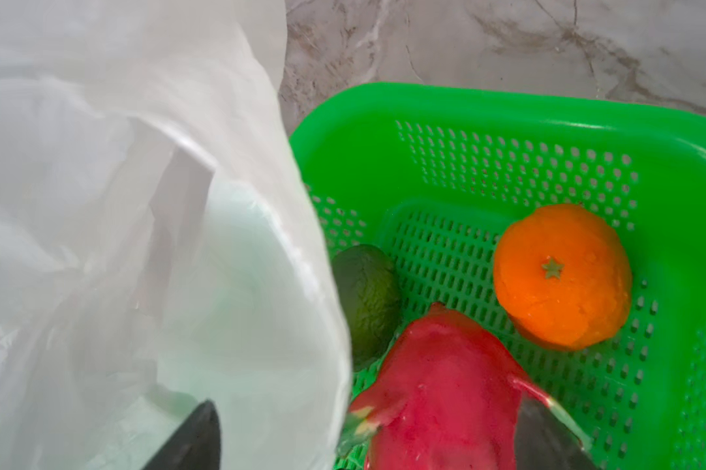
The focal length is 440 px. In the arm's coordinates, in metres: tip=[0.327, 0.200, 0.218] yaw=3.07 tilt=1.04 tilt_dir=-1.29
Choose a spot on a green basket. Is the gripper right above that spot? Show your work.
Green basket: pixel (705, 396)
Spot straight below the gripper: (501, 420)
Gap right in the picture ≈ 0.076 m
Gap up in the picture ≈ 0.008 m
Picture right, in the arm's axes = (cos(yaw), sin(yaw)) = (cos(3.07), sin(3.07)) = (-0.997, 0.072)
Picture up, in the arm's axes = (-sin(yaw), cos(yaw)) = (-0.072, -0.997)
Move = gap right × picture right + gap up × picture up = 0.076 × (-0.997, 0.072) + 0.008 × (-0.072, -0.997) = (-0.076, -0.003) m
New position = tip + move = (0.327, 0.200) + (-0.076, -0.003) = (0.251, 0.197) m
Distance to move = √((-0.076)² + (-0.003)²) = 0.076 m
Lined up (within 0.02 m)? 0.076 ≥ 0.02, so no
